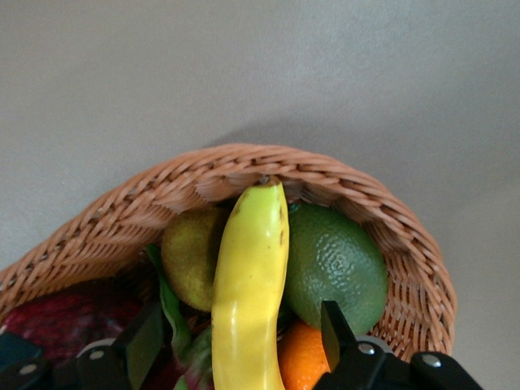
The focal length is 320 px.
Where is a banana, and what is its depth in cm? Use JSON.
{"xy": [252, 264], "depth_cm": 15.1}
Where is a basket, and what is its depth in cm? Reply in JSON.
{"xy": [100, 244], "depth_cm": 18.9}
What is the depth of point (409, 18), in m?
0.212
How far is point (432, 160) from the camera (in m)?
0.233
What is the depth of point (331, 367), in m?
0.132
